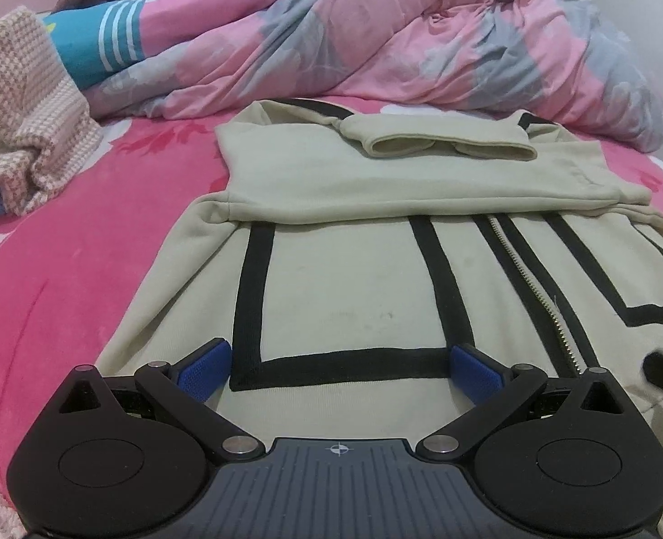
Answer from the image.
sensor-to-point x=318, y=58 distance: 16.8 inches
lens-to-point x=191, y=310 distance: 6.2 inches
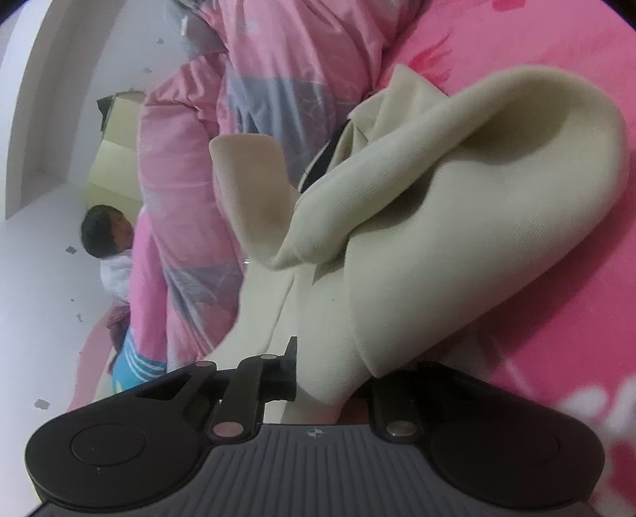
sensor-to-point x=220, y=322 distance: 19.9 inches
lens-to-point x=111, y=315 distance: 39.0 inches
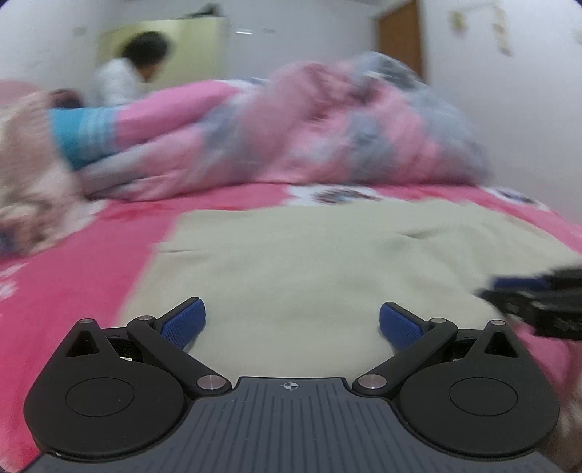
sensor-to-point x=353, y=447 distance: 1.6 inches
lens-to-point x=325, y=326 distance: 6.0 inches
